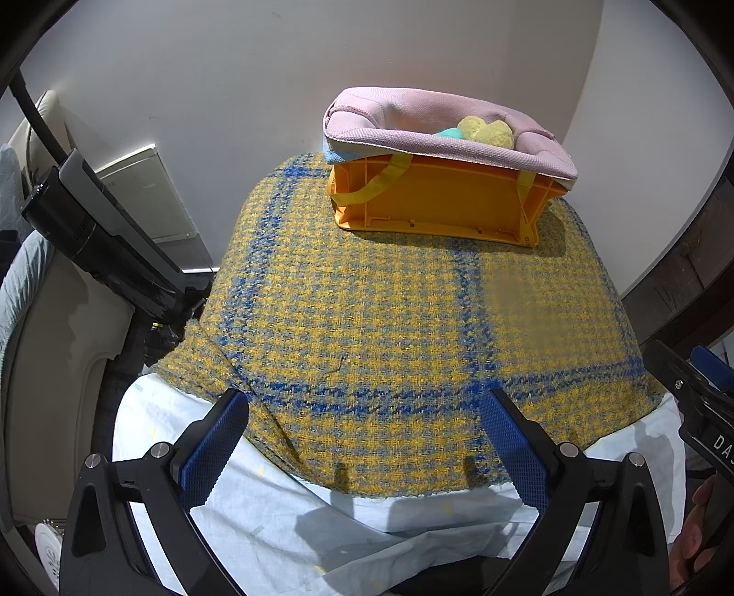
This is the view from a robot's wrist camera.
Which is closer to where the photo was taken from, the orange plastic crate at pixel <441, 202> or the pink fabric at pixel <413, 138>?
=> Weighing the orange plastic crate at pixel <441, 202> against the pink fabric at pixel <413, 138> for camera distance, the nearer is the pink fabric.
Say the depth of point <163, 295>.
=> The depth of point <163, 295> is 61.4 centimetres.
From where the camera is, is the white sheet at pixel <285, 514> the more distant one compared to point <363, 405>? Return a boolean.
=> False
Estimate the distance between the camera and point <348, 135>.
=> In this image, the depth of point <348, 135> is roughly 23.7 centimetres.
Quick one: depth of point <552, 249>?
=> The depth at point <552, 249> is 34.8 centimetres.
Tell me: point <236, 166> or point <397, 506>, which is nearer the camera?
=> For point <236, 166> versus point <397, 506>, closer to the camera is point <397, 506>.
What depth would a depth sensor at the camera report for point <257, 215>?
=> The distance between the camera and point <257, 215> comes out to 38.0 centimetres.
